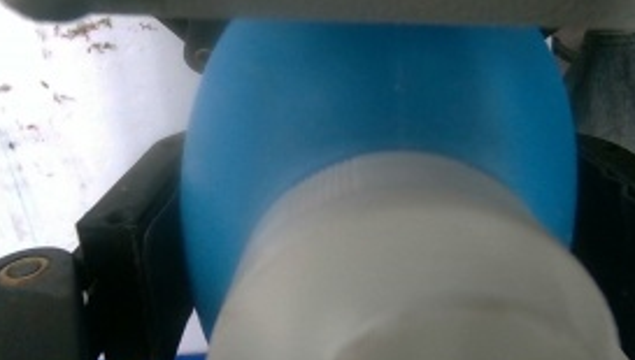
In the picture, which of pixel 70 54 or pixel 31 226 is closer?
pixel 70 54

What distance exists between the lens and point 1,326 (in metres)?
0.07

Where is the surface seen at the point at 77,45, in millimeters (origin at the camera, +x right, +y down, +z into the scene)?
(-123, -70, 259)

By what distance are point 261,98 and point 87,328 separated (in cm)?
4.4

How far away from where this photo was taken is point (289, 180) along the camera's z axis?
3.08 inches

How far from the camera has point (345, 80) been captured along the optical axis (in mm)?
63

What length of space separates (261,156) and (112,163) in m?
0.23

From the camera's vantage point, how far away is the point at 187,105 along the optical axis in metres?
0.27

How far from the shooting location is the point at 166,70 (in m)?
0.26

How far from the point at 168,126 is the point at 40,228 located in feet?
0.33

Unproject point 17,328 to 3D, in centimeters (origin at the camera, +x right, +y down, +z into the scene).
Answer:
(-4.2, 2.1, 7.3)

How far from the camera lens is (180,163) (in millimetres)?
107

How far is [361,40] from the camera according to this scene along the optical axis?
63 mm

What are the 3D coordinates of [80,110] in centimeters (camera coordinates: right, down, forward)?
(-12.7, -3.8, 27.2)

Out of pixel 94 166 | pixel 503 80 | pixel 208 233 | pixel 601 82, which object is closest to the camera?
pixel 503 80

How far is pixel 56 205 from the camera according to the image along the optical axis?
293mm

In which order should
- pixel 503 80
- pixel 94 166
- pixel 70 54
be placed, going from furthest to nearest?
pixel 94 166 > pixel 70 54 > pixel 503 80

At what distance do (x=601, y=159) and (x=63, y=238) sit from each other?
287mm

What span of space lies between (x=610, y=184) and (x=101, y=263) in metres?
0.10

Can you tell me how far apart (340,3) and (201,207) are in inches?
2.70

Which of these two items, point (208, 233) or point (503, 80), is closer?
point (503, 80)

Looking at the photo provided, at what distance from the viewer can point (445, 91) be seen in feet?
0.21

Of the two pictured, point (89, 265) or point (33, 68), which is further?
point (33, 68)
